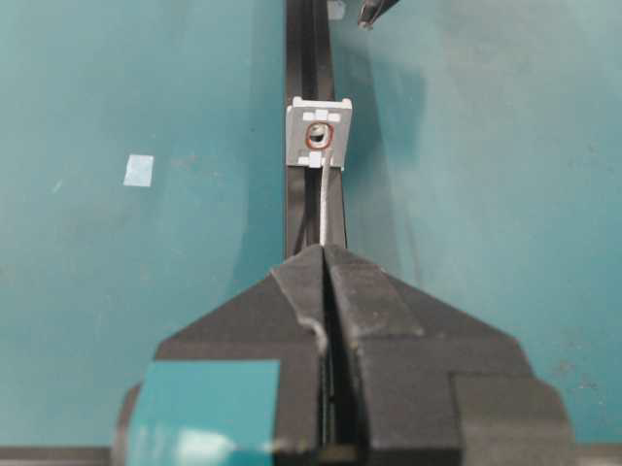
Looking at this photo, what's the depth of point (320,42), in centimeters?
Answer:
roughly 27.0 cm
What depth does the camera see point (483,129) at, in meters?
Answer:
roughly 0.300 m
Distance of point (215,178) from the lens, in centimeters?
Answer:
roughly 26.4 cm
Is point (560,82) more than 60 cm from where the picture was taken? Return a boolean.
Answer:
false
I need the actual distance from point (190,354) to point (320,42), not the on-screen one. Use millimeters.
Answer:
roughly 216 mm
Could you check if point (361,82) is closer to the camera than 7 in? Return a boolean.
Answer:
false
